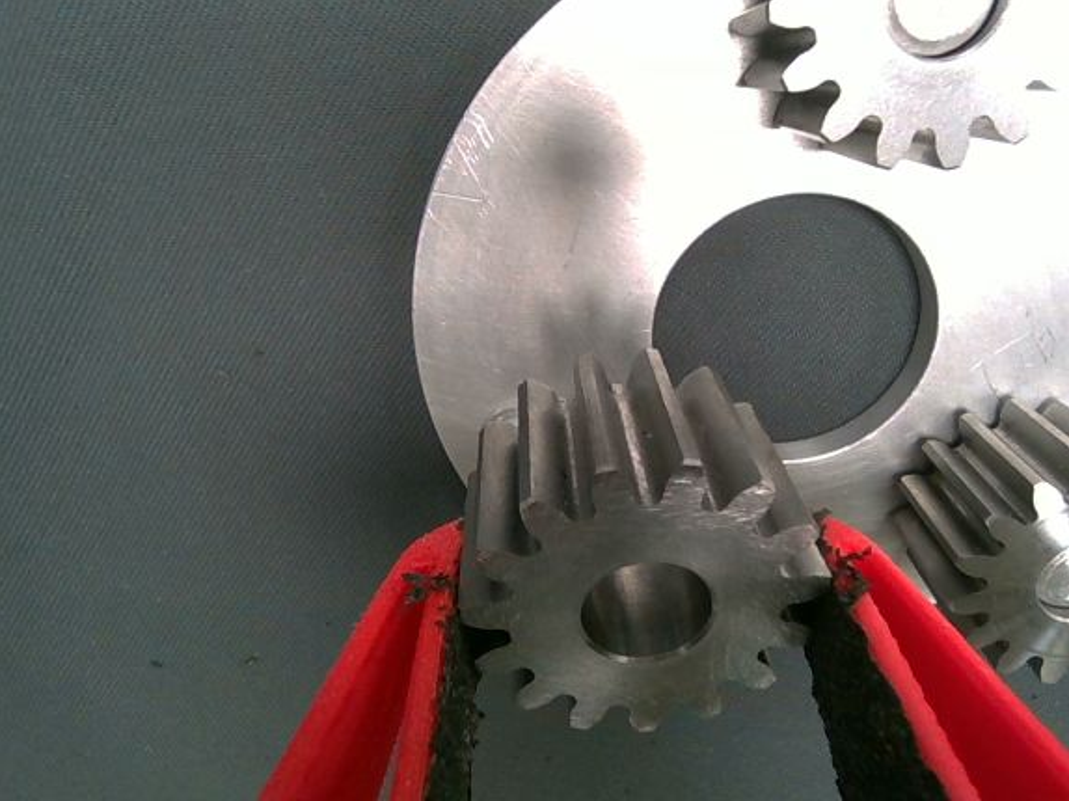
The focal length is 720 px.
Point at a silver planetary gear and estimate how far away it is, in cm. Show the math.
Position in the image: (641, 531)
Edges: (461, 614), (786, 478)
Span in pixels = sqrt((786 - 461)^2 + (614 - 478)^2) = 352 px
Actual span ≈ 4.0 cm
Distance from the camera = focal length * actual span / span in pixels = 720 * 4.0 / 352 = 8.2 cm
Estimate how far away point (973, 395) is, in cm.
13.0
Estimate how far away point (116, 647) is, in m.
0.17
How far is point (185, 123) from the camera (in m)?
0.12
